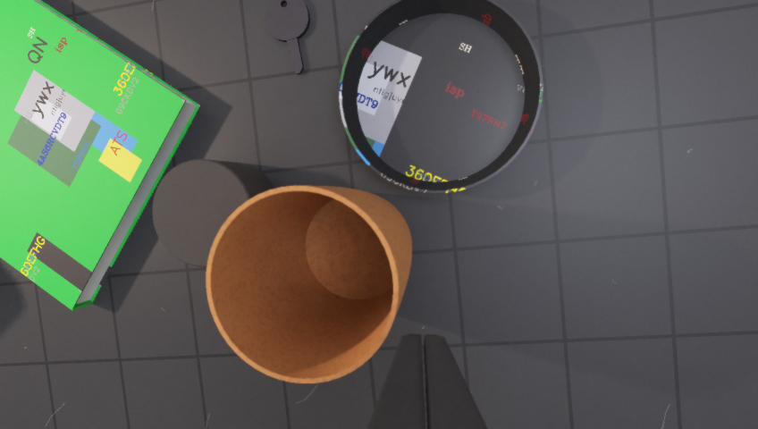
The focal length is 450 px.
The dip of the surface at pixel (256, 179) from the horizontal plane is 90 degrees.
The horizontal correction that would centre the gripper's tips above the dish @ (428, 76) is 4 inches.
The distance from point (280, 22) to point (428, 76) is 4 inches.
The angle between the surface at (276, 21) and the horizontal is 0 degrees.
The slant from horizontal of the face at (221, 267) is 90 degrees.
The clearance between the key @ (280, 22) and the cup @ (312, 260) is 3 inches.
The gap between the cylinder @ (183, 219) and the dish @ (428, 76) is 2 inches.
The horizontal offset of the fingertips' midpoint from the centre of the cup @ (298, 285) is 2 inches.
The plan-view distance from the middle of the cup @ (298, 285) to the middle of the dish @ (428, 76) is 4 inches.
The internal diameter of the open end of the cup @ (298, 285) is 3 inches.
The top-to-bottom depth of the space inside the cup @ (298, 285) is 4 inches.
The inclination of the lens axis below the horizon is 80 degrees.
